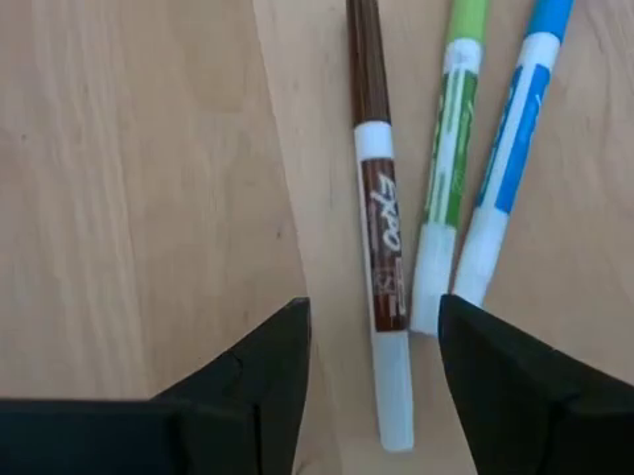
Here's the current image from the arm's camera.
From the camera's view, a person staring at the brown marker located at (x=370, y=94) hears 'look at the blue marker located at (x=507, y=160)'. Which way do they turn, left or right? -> Right.
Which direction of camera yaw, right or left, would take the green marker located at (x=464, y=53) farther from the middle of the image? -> Left.
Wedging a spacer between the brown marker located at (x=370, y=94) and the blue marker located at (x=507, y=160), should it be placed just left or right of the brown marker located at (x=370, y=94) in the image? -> Right.
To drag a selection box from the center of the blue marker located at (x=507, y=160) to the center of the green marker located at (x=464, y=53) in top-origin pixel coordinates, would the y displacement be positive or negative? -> Negative.
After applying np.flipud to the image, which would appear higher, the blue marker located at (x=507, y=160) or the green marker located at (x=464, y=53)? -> The blue marker.
